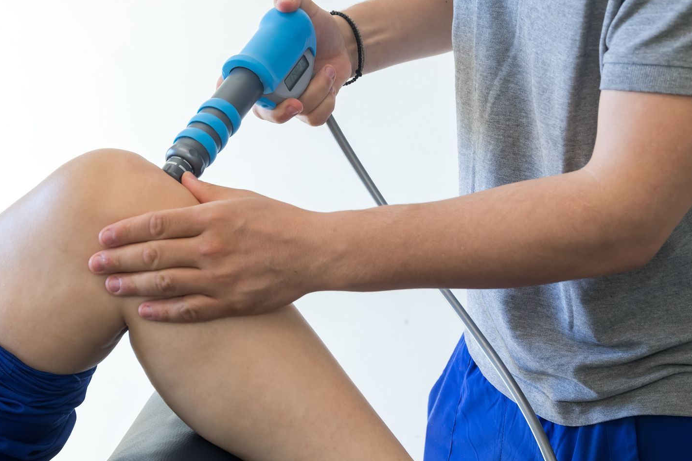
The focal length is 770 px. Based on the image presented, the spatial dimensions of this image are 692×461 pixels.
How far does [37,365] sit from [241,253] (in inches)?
8.9

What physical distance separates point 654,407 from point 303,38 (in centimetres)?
57

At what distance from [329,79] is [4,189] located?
1442 mm

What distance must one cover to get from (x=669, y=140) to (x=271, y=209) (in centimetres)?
34

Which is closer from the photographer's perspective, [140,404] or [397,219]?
[397,219]

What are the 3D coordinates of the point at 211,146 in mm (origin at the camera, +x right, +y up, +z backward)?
(-137, 85, -771)

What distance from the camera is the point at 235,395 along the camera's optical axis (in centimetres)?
70

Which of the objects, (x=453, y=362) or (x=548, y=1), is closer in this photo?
(x=548, y=1)

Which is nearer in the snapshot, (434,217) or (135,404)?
(434,217)

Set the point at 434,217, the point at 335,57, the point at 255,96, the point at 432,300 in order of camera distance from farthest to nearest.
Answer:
1. the point at 432,300
2. the point at 335,57
3. the point at 255,96
4. the point at 434,217

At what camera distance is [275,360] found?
2.33 ft

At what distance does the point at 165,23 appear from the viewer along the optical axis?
186cm

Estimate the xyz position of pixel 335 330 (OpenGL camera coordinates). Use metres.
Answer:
(-0.03, -0.24, -1.89)

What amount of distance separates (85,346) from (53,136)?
1.46 metres

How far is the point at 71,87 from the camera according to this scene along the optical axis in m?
1.98

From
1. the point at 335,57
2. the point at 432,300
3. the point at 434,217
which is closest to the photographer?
the point at 434,217

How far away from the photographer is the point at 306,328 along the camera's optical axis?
76cm

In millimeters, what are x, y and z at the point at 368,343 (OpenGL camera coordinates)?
(54, -271, -1874)

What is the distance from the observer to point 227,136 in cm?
81

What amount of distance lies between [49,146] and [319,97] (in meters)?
1.30

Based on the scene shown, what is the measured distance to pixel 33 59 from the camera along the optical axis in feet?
6.56

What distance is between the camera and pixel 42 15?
1.97 meters

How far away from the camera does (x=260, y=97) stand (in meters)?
0.89
